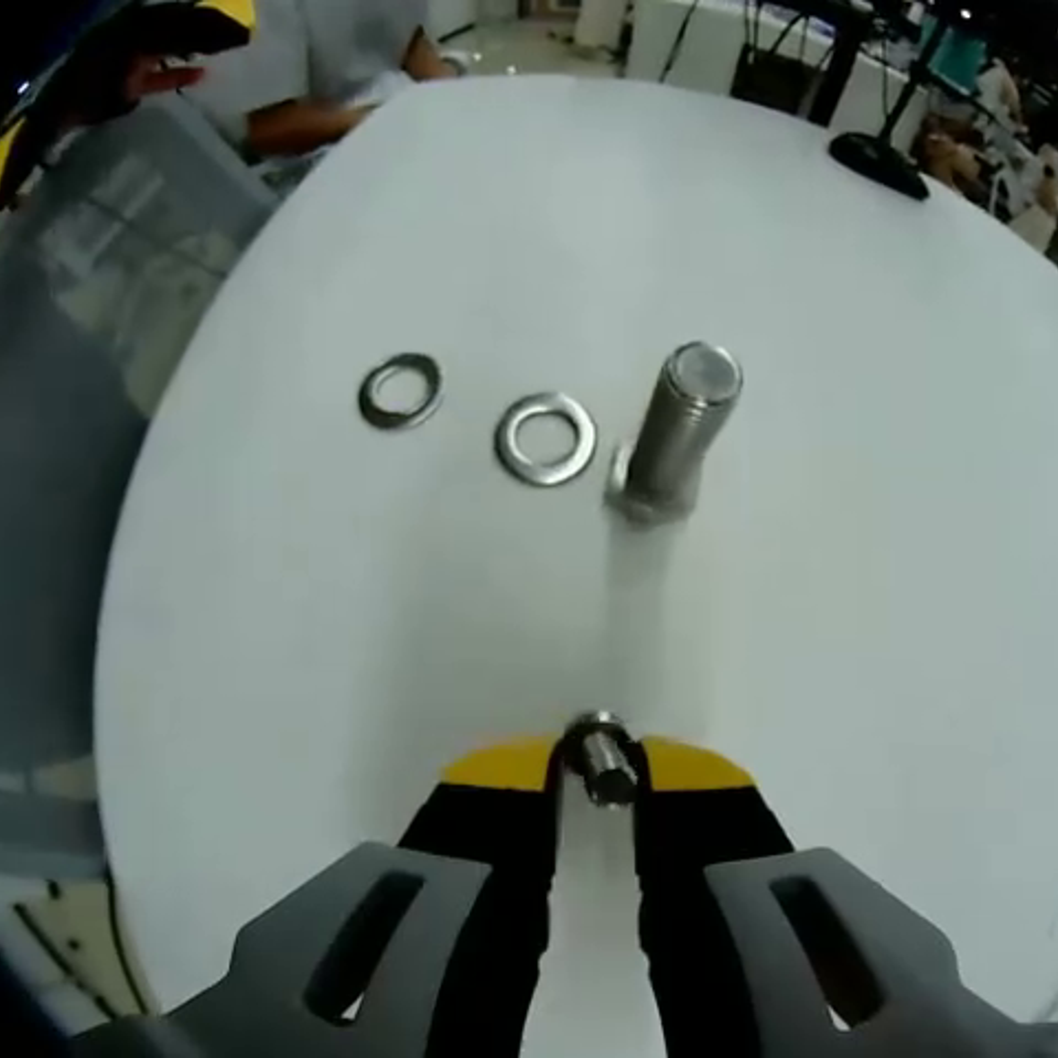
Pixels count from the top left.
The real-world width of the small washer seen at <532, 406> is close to thirty-five millimetres.
